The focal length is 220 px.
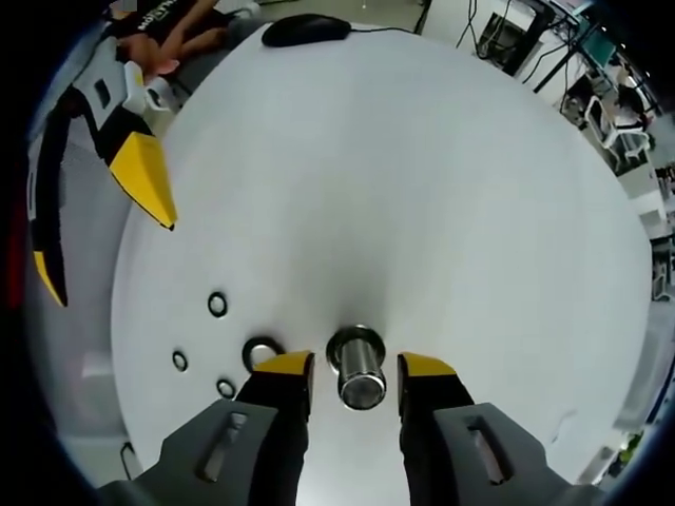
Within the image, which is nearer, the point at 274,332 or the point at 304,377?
the point at 304,377

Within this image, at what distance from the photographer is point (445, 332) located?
0.139 metres

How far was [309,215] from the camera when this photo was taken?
14.9 centimetres

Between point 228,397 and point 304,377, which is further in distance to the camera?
point 228,397

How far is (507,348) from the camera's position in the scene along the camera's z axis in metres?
0.136

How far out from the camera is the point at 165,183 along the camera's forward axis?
73mm

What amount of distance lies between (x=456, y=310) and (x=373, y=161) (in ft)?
0.401

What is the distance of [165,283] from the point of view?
0.144 m

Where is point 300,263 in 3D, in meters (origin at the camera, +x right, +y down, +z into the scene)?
(-0.029, 0.004, 0.145)

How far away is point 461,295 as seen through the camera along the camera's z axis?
0.142 metres

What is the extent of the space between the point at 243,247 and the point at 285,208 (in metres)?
0.041

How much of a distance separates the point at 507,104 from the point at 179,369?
1.435 feet

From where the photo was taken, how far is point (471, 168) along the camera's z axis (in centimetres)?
15.4

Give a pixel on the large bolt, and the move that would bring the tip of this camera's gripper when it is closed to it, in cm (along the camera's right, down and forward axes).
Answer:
(362, 388), offset (0.3, -1.0, -4.9)

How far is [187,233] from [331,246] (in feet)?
0.392

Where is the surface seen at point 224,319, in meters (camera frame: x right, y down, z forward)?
(-0.087, 0.046, 0.141)

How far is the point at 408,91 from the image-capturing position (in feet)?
0.537

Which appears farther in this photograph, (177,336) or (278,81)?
(278,81)
